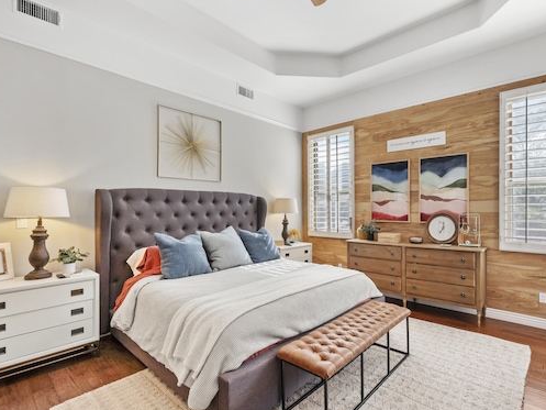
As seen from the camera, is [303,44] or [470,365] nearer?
[470,365]

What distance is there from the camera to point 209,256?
10.5 feet

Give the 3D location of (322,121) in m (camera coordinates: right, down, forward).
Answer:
(0.85, -1.40, 5.12)

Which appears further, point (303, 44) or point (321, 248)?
point (321, 248)

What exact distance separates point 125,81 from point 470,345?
4.27m

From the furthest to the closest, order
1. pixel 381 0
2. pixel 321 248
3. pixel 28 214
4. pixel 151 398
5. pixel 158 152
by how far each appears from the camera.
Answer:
pixel 321 248, pixel 158 152, pixel 381 0, pixel 28 214, pixel 151 398

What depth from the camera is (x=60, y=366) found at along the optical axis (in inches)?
102

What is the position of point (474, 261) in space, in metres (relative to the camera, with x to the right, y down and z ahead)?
(2.15, 0.60, 3.03)

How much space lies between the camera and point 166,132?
12.1ft

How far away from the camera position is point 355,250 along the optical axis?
4.08 meters

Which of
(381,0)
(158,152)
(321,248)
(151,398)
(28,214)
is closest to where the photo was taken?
(151,398)

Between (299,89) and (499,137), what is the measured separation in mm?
2712

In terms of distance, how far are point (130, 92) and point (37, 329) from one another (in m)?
2.34

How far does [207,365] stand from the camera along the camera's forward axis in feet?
5.45

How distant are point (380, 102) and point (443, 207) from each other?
1.74m

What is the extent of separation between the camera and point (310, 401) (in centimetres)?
192

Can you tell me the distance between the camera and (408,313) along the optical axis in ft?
7.57

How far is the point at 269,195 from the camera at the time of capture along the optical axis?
487 cm

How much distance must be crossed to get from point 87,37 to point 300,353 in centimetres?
338

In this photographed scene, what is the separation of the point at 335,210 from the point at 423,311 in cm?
199

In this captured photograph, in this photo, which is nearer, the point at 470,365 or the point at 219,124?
the point at 470,365

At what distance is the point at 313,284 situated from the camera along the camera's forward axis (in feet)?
7.90

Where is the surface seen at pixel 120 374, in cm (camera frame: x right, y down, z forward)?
(-117, 131, 244)
